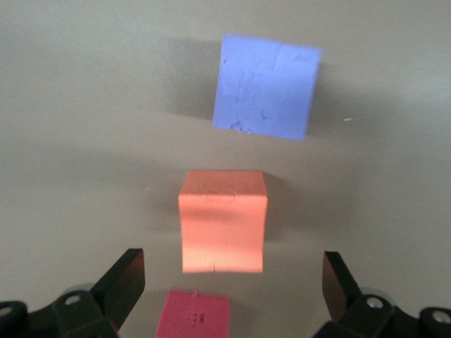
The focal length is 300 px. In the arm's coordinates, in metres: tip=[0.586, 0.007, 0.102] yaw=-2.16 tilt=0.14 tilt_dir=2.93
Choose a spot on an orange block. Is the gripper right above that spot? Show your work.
Orange block: at (223, 220)
Going straight down, the gripper lands at: (234, 223)
Offset right in the image ≈ -0.008 m
Offset up in the image ≈ 0.003 m
Image right, in the arm's axes = (cos(yaw), sin(yaw)) = (cos(-2.16), sin(-2.16)) = (-0.556, -0.831)
Image up, in the arm's axes = (-sin(yaw), cos(yaw)) = (0.831, -0.556)
Move = offset right * image right + offset up * image up = -0.008 * (-0.556, -0.831) + 0.003 * (0.831, -0.556) = (0.007, 0.005) m
Goal = tip + move = (0.586, 0.007) + (0.007, 0.005) = (0.593, 0.012) m
Length of the move = sqrt(0.007^2 + 0.005^2) = 0.009 m
Lined up (within 0.02 m)? 0.009 < 0.02, so yes
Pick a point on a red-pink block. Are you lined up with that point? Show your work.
Red-pink block: at (195, 316)
Going straight down, the gripper lands at: (234, 223)
Offset right in the image ≈ -0.039 m
Offset up in the image ≈ -0.103 m
Image right, in the arm's axes = (cos(yaw), sin(yaw)) = (cos(-2.16), sin(-2.16)) = (-0.556, -0.831)
Image up, in the arm's axes = (-sin(yaw), cos(yaw)) = (0.831, -0.556)
Move = offset right * image right + offset up * image up = -0.039 * (-0.556, -0.831) + (-0.103) * (0.831, -0.556) = (-0.064, 0.090) m
Goal = tip + move = (0.586, 0.007) + (-0.064, 0.090) = (0.522, 0.097) m
Length of the move = sqrt((-0.064)^2 + 0.090^2) = 0.110 m
Lined up (within 0.02 m)? 0.110 >= 0.02, so no
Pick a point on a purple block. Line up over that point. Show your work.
Purple block: at (268, 86)
Going straight down, the gripper lands at: (234, 223)
Offset right in the image ≈ 0.023 m
Offset up in the image ≈ 0.096 m
Image right, in the arm's axes = (cos(yaw), sin(yaw)) = (cos(-2.16), sin(-2.16)) = (-0.556, -0.831)
Image up, in the arm's axes = (-sin(yaw), cos(yaw)) = (0.831, -0.556)
Move = offset right * image right + offset up * image up = 0.023 * (-0.556, -0.831) + 0.096 * (0.831, -0.556) = (0.067, -0.072) m
Goal = tip + move = (0.586, 0.007) + (0.067, -0.072) = (0.653, -0.065) m
Length of the move = sqrt(0.067^2 + (-0.072)^2) = 0.098 m
Already lined up (within 0.02 m)? 0.098 >= 0.02, so no
